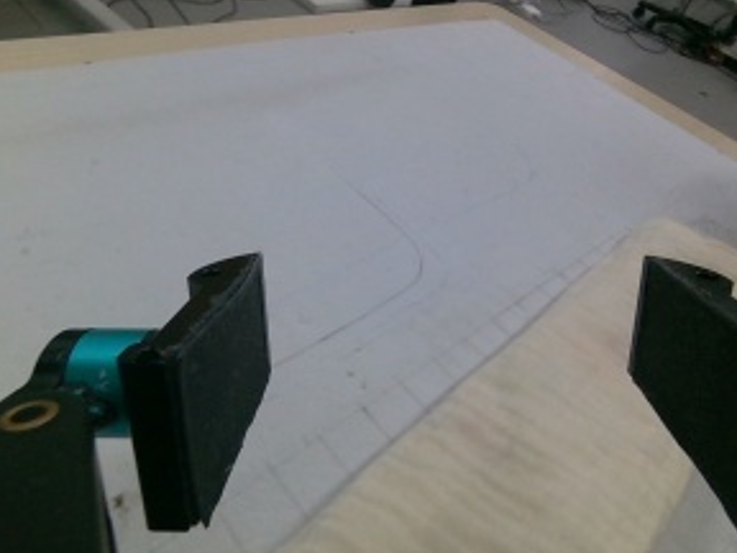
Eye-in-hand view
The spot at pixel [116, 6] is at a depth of 1.787 meters.
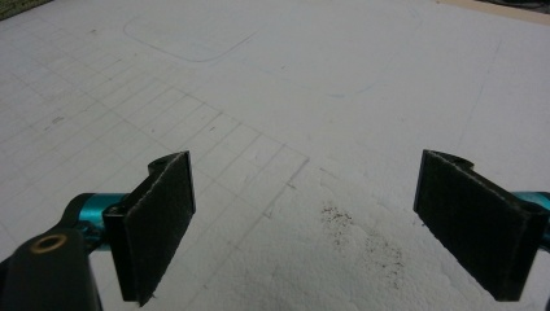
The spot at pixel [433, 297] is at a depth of 0.128 meters.
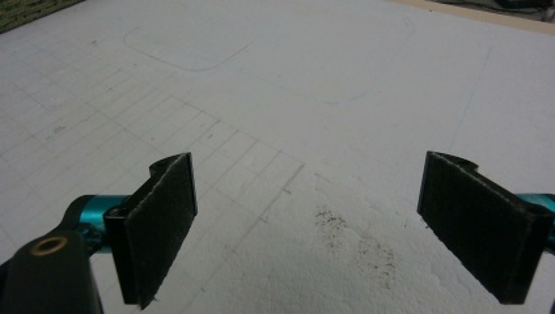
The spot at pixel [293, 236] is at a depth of 0.157 meters.
